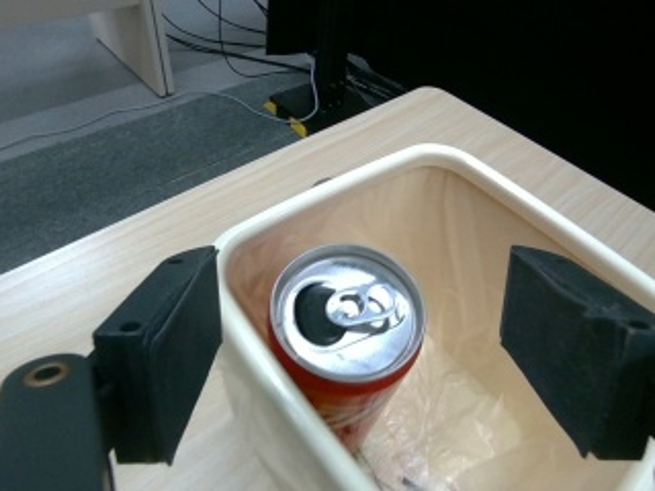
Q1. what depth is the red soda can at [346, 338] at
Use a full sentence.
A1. In camera coordinates, the red soda can at [346, 338] has a depth of 6 in.

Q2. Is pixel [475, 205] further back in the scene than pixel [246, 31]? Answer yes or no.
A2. No.

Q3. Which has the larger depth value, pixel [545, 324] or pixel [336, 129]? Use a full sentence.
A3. Of pixel [545, 324] and pixel [336, 129], the more remote from the camera is pixel [336, 129].

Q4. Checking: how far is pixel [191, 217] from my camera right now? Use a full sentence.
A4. Pixel [191, 217] has a depth from the camera of 15 in.

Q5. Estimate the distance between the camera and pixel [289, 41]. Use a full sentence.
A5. The camera depth at pixel [289, 41] is 62 in.

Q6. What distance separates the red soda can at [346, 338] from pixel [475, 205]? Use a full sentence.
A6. From the red soda can at [346, 338] to pixel [475, 205] it is 5 in.

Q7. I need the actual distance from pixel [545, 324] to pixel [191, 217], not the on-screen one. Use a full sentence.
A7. The vector from pixel [545, 324] to pixel [191, 217] has a length of 13 in.

